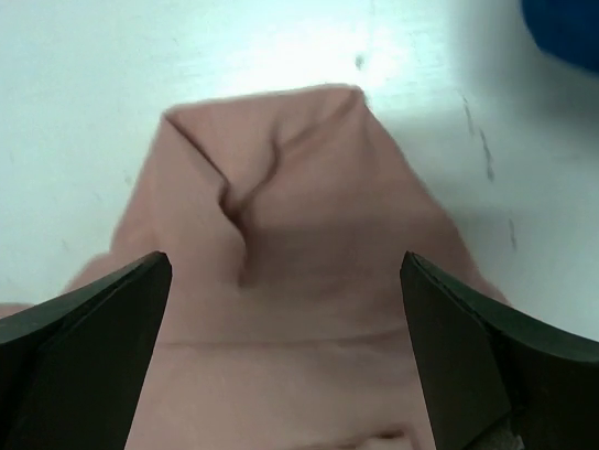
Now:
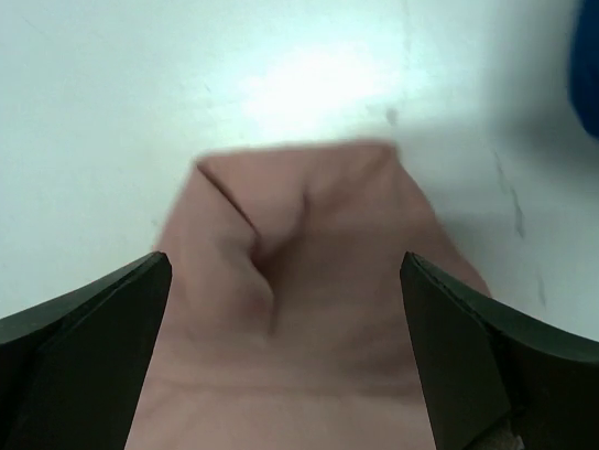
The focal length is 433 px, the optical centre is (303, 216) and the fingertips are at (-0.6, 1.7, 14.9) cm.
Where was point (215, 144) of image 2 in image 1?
[184, 95]
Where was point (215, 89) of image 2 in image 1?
[182, 41]
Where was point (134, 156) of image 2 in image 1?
[104, 111]
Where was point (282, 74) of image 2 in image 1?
[249, 23]
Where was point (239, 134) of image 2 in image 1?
[207, 84]
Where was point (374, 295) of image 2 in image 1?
[348, 242]
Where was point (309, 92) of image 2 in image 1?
[276, 39]
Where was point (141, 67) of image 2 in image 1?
[107, 22]
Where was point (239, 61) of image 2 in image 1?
[206, 12]
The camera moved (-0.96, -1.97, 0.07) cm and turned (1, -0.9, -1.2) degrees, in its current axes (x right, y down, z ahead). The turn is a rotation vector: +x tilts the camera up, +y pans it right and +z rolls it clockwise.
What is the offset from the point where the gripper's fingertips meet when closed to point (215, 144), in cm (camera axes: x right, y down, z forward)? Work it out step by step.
In image 1: (184, 95)
Lens distortion: small
Corrected for the turn = (184, 95) rotated by (-1, 0.9, 1.2) degrees = (194, 101)
Shift in y = 101 - 144 = -43 px
Pixels from centre = 101 - 216 = -115 px
Depth = (focal length * move down - pixels from centre * move ahead) / shift = (433 * (-1.97) - (-115) * 0.07) / (-43) = (-853.01 - (-8.05)) / (-43) = -844.96 / (-43) = 19.7 cm
Right of the camera = (x - centre x) * depth / focal length = (215 - 303) * 19.7 / 433 = -4.0 cm
Down from the camera = (y - centre y) * depth / focal length = (144 - 216) * 19.7 / 433 = -3.3 cm
Offset = (right, down, depth) - fingertips = (-4.0, -3.3, 19.7) - (-0.6, 1.7, 14.9) = (-3.4, -5.0, 4.8) cm
If I closed now, would that point be between the fingertips? no
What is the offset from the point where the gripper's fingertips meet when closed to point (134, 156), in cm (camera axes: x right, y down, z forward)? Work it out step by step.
In image 1: (104, 111)
Lens distortion: small
Corrected for the turn = (104, 111) rotated by (-1, 0.9, 1.2) degrees = (115, 116)
Shift in y = 116 - 156 = -40 px
Pixels from centre = 116 - 216 = -100 px
Depth = (focal length * move down - pixels from centre * move ahead) / shift = (433 * (-1.97) - (-100) * 0.07) / (-40) = (-853.01 - (-7)) / (-40) = -846.01 / (-40) = 21.2 cm
Right of the camera = (x - centre x) * depth / focal length = (134 - 303) * 21.2 / 433 = -8.3 cm
Down from the camera = (y - centre y) * depth / focal length = (156 - 216) * 21.2 / 433 = -2.9 cm
Offset = (right, down, depth) - fingertips = (-8.3, -2.9, 21.2) - (-0.6, 1.7, 14.9) = (-7.7, -4.6, 6.3) cm
If I closed now, would that point be between the fingertips? no
